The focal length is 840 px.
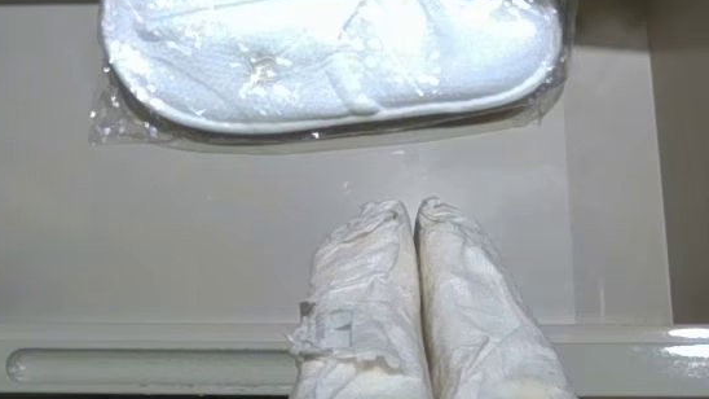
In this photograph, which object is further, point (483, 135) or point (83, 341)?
point (483, 135)

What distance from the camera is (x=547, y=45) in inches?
20.05

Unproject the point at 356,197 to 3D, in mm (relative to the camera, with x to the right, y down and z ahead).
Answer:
(2, -1, 511)

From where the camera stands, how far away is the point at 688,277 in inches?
18.51

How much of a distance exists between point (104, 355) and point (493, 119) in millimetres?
315

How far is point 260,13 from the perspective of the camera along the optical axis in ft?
1.68

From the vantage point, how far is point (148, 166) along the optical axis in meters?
0.52

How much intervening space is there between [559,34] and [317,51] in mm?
145

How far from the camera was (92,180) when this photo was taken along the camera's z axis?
0.52 meters

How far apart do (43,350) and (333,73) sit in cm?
27.3

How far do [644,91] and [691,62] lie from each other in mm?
60

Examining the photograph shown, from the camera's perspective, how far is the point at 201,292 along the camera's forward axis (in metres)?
0.49

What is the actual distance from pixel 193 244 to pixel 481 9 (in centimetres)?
22.0

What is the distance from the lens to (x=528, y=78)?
50.9 cm

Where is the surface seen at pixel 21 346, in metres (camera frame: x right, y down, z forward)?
(-0.113, 0.050, 0.283)

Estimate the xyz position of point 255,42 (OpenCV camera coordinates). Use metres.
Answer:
(-0.058, -0.092, 0.509)

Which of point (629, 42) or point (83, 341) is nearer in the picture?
point (83, 341)

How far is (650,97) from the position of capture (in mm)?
534

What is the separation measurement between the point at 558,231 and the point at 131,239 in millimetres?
256

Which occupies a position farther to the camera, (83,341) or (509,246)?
(509,246)

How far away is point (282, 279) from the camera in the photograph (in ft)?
1.63
